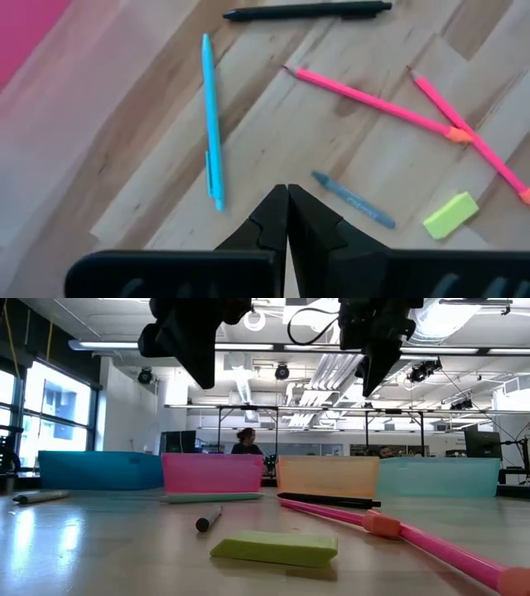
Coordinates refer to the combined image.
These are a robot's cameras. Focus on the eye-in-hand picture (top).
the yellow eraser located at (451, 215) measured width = 0.02 metres
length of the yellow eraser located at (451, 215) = 0.05 metres
